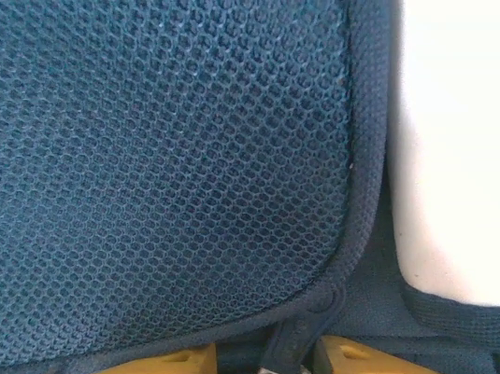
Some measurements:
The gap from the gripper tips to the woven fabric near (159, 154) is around 2 inches.
